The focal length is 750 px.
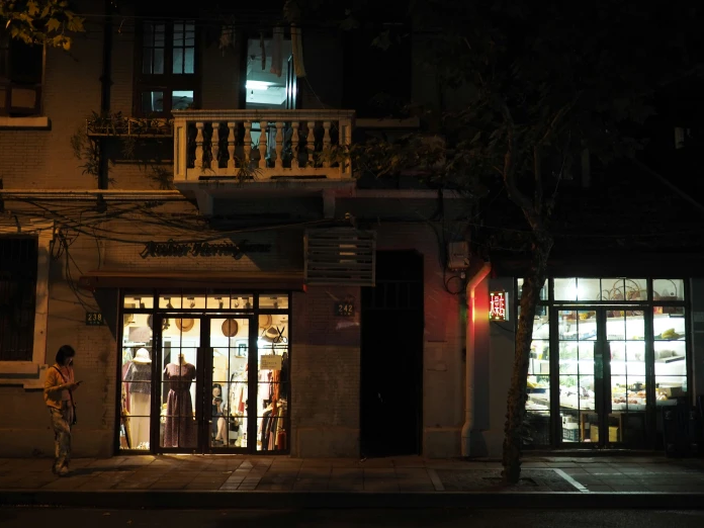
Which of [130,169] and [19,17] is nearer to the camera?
[19,17]

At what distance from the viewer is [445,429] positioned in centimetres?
1232

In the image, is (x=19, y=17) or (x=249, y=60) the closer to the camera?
(x=19, y=17)

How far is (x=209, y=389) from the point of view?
12536 millimetres

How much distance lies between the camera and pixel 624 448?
42.2 ft

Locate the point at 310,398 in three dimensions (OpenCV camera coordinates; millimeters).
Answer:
(-689, 2202, 12384)

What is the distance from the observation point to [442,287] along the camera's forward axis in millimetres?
12523

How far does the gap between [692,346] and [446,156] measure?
5.50 metres

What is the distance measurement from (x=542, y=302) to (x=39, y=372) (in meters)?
8.45

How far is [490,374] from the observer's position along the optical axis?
12475 mm

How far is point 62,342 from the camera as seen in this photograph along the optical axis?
40.7 ft

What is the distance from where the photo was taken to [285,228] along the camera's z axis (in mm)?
12357

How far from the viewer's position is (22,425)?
1223 centimetres

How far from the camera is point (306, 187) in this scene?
1163cm

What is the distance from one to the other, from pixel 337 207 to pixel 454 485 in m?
4.82

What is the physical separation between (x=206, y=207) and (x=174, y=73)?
2455mm

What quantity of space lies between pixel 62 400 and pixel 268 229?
406 centimetres

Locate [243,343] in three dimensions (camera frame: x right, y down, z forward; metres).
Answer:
(-1.82, 1.33, 12.60)

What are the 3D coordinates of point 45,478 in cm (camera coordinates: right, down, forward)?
(-433, 303, 1068)

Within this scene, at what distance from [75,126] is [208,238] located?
287 cm
